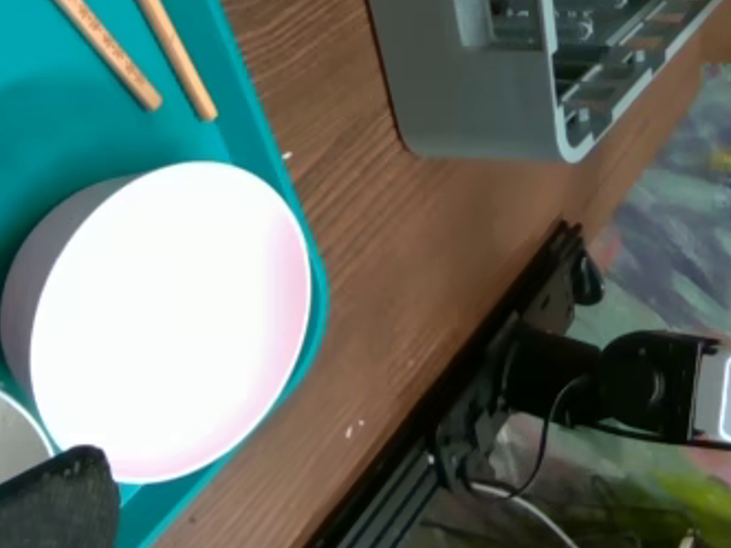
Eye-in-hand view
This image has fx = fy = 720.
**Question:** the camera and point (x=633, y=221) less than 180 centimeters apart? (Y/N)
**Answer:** Y

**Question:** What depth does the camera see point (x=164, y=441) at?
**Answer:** 29.4 centimeters

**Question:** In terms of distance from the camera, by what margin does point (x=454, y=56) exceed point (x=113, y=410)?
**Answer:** 7.9 centimeters

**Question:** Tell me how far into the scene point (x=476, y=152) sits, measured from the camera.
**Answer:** 40.0 centimeters

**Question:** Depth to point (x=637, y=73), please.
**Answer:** 43.7 centimeters

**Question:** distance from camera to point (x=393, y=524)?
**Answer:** 47.3 centimeters

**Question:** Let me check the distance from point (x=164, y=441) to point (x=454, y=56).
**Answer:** 22.8 centimeters

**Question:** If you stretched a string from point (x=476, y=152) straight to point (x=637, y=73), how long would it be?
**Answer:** 13.2 centimeters

